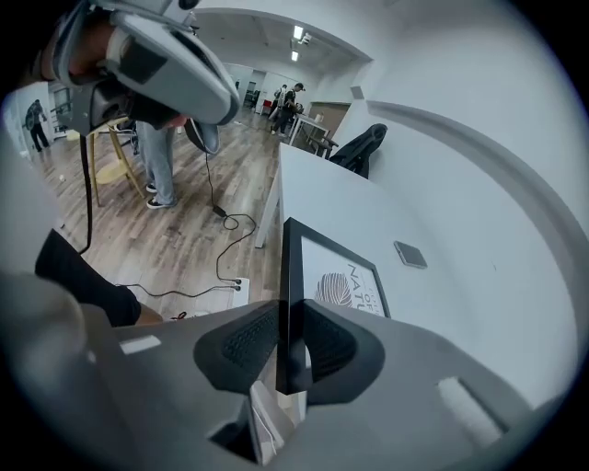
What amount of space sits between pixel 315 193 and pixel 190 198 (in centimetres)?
129.6

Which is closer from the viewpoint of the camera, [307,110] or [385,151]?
[385,151]

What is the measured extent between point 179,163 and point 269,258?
5.504 ft

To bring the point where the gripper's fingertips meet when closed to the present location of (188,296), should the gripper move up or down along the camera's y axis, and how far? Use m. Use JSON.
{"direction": "down", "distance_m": 0.340}

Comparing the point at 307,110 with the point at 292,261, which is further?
the point at 307,110

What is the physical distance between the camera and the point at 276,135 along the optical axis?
138.77 inches

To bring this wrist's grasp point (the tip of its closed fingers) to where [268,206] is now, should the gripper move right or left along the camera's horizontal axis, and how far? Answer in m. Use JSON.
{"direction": "left", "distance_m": 0.144}

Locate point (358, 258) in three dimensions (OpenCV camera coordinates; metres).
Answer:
(0.088, 0.034, 0.175)

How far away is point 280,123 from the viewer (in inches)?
135.25

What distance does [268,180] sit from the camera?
1.794 m

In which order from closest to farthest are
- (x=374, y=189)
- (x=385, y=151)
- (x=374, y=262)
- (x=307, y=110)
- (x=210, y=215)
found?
1. (x=374, y=262)
2. (x=374, y=189)
3. (x=210, y=215)
4. (x=385, y=151)
5. (x=307, y=110)

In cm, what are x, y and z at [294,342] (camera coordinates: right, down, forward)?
(0.0, 8.4, 8.9)

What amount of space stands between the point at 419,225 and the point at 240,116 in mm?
5982

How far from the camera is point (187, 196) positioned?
3.621ft

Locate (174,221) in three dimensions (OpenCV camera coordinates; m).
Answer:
(-0.974, -0.094, 0.914)

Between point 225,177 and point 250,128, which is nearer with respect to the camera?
point 225,177

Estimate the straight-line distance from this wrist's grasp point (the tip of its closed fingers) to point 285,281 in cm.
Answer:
1.4

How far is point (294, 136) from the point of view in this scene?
3.257 m

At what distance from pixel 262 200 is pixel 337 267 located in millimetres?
1459

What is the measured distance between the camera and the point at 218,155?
1.739 m

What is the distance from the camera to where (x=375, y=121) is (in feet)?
5.032

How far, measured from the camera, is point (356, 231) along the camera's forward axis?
325mm

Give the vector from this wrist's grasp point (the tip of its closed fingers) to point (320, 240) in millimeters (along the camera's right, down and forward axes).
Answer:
(36, -45, 42)

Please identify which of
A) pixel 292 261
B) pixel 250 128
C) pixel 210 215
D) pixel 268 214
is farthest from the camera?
pixel 250 128

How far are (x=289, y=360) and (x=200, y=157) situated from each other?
88.97 inches

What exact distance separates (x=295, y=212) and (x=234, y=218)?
1.048m

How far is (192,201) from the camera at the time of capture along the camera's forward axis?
109.5 centimetres
